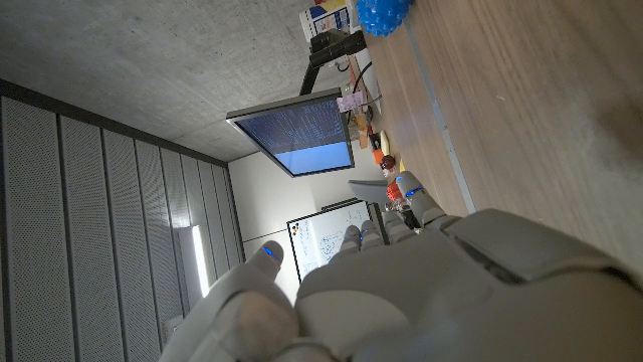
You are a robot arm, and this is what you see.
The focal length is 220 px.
Quick one: depth of the ball seen at column 385, row 15?
Answer: About 24.5 cm from the camera.
Quick one: depth of the point at column 70, row 59?
Answer: About 104.2 cm from the camera.
Quick one: depth of the point at column 260, row 143?
Answer: About 88.3 cm from the camera.
Quick one: depth of the point at column 96, row 82?
Answer: About 119.7 cm from the camera.
